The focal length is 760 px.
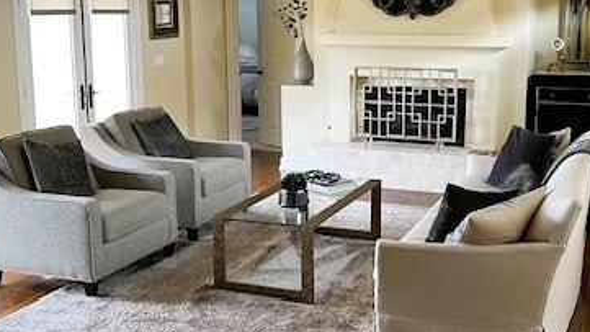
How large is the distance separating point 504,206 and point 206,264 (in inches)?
88.8

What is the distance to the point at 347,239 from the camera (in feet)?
18.1

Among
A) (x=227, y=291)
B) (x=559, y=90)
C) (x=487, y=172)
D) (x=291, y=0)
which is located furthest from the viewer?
(x=291, y=0)

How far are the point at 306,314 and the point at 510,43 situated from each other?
3.78 m

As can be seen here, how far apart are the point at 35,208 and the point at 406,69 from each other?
3.95 metres

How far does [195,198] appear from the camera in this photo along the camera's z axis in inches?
218

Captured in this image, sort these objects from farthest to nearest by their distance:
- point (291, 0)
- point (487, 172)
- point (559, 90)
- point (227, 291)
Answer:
point (291, 0) → point (559, 90) → point (487, 172) → point (227, 291)

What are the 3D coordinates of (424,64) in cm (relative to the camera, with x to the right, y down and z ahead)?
(124, -97, 718)

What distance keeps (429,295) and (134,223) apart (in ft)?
6.85

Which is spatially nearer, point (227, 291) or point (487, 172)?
point (227, 291)

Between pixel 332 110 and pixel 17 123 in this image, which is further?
pixel 332 110

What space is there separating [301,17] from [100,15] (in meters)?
2.26

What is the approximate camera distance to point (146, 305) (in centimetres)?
442

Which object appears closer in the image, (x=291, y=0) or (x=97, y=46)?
(x=97, y=46)

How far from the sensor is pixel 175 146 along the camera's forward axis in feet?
19.7

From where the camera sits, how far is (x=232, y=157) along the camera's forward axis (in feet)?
20.3

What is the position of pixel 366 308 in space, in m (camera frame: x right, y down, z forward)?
(0.41, 0.80, 4.26)

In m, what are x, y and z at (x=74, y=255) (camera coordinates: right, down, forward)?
(-1.27, 0.52, 4.51)

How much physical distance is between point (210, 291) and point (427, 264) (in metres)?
1.58

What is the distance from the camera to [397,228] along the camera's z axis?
19.3 feet

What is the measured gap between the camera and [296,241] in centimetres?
553

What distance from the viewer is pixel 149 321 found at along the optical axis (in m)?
4.19

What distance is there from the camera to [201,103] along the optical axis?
8.76m
